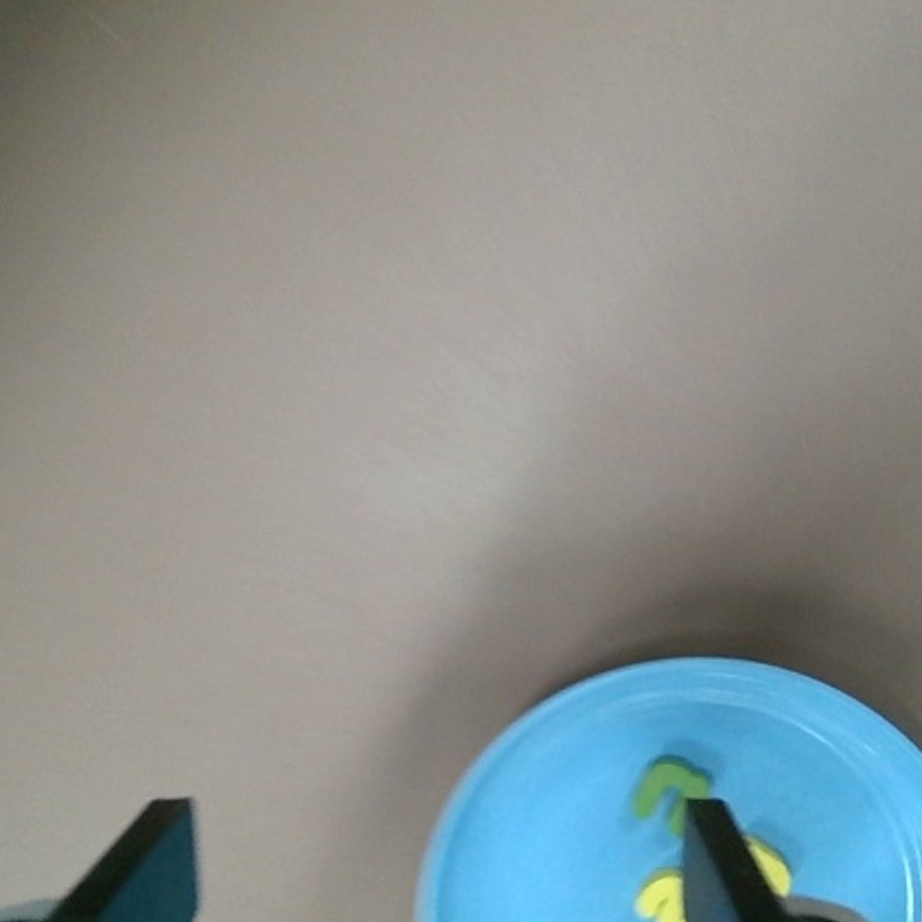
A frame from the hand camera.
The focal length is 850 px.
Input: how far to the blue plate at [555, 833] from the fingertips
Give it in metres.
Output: 0.169 m
